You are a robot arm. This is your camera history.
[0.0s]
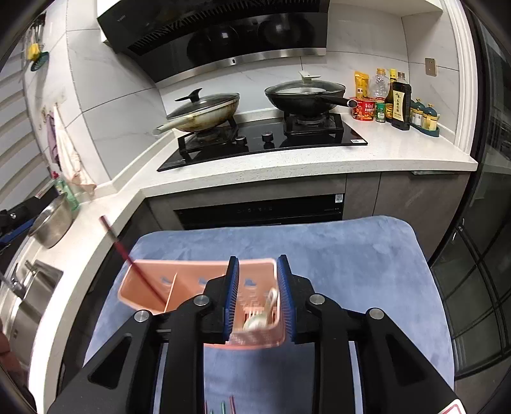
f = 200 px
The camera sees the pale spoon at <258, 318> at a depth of 19 cm.
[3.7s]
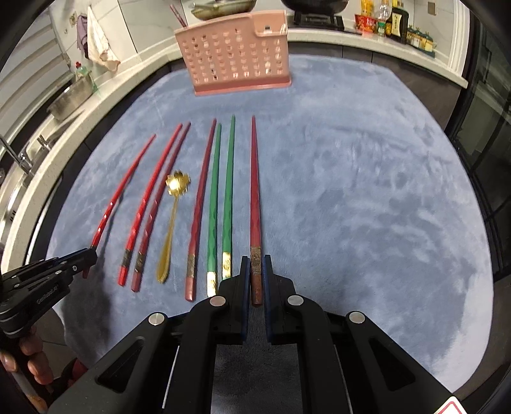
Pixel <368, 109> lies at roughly 24 cm from the camera.
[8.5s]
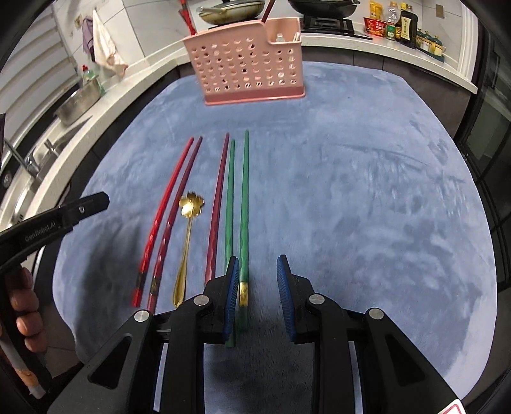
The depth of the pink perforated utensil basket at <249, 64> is 25 cm.
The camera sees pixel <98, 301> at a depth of 17 cm.
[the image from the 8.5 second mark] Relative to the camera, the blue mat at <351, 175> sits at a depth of 20 cm.
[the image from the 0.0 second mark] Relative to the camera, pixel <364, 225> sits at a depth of 38 cm.
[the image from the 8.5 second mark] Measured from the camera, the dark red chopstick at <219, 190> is 21 cm away.
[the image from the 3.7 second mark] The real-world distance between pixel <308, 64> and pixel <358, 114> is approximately 24 cm.
